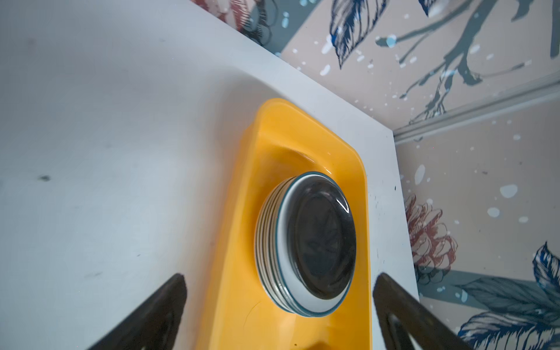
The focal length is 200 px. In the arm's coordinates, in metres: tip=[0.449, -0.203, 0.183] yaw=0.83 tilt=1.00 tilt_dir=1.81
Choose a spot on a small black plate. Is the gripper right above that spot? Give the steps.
Small black plate: pixel (321, 230)
Where the gripper would land: (180, 257)
Offset right in the picture ≈ 0.178 m
Offset up in the picture ≈ 0.028 m
Picture right, in the arm's axes = (cos(yaw), sin(yaw)) = (cos(0.83), sin(0.83)) = (0.675, 0.738)
Picture up, in the arm's axes = (-sin(yaw), cos(yaw)) = (-0.738, 0.675)
Move = offset right · picture right + offset up · picture up = 0.178 · (0.675, 0.738) + 0.028 · (-0.738, 0.675) = (0.099, 0.150) m
Goal = tip + move = (0.449, -0.203) + (0.099, 0.150) = (0.548, -0.053) m
Distance to move = √(0.099² + 0.150²) = 0.180 m
Lined up (within 0.02 m)? 0.180 ≥ 0.02, so no
